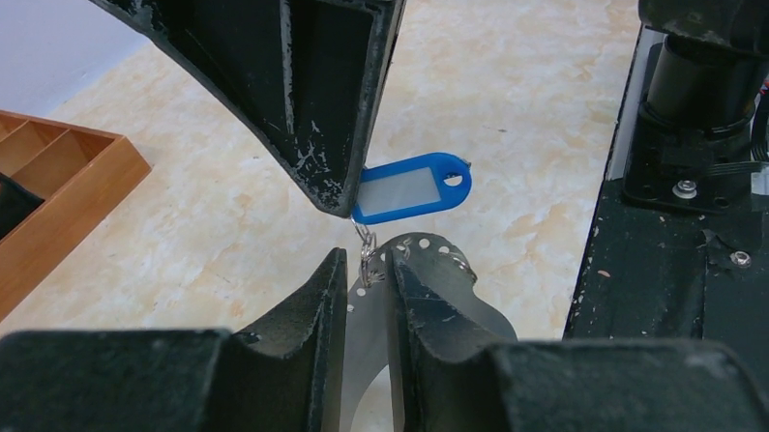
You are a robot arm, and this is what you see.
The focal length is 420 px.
Should the jaws be shifted right to match up with the wooden tray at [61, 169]? Reply YES or NO. NO.
How far away does the wooden tray sit from the point where this was shot? A rough figure will do. 0.44 m.
